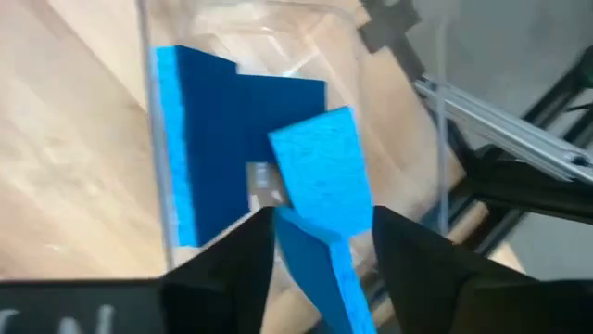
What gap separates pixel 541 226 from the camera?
33.4 cm

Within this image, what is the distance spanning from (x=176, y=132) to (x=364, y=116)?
16.7 cm

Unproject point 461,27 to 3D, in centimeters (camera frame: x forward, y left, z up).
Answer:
(29.0, -15.9, 13.9)

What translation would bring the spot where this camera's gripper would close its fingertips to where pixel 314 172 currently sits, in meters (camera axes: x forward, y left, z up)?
(0.096, -0.001, 0.018)

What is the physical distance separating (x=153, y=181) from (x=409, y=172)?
0.722 feet

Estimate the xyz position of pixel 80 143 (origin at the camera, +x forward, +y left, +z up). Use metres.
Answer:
(0.203, 0.150, 0.018)

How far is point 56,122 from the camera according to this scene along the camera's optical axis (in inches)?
7.81

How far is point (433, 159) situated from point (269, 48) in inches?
7.23

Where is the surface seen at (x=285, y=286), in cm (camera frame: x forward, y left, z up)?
(25.3, 1.1, -9.8)

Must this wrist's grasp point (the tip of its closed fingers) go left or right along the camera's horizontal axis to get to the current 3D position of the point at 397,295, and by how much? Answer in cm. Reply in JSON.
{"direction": "right", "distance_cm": 1.8}

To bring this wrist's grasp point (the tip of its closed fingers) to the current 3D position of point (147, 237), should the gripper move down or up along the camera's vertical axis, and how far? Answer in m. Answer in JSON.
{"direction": "down", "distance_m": 0.030}

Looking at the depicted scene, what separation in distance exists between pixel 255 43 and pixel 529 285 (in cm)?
23.1

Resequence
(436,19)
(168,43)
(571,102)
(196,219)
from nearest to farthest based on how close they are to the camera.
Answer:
(196,219)
(168,43)
(436,19)
(571,102)

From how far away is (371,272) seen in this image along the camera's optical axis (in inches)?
10.79

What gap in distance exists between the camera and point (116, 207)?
0.212 metres

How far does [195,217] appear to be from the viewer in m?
0.159

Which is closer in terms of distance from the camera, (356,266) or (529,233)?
(356,266)

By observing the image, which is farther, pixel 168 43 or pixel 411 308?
pixel 168 43

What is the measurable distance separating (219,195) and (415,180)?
0.630ft

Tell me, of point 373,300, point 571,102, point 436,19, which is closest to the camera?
point 373,300

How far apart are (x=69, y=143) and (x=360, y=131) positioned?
0.220m

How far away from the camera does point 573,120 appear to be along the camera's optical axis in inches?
12.54

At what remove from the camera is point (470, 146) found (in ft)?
0.958

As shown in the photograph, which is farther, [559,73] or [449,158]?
[559,73]

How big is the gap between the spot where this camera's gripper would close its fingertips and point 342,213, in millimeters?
100

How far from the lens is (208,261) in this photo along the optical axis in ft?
0.218

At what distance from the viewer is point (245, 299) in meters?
0.067
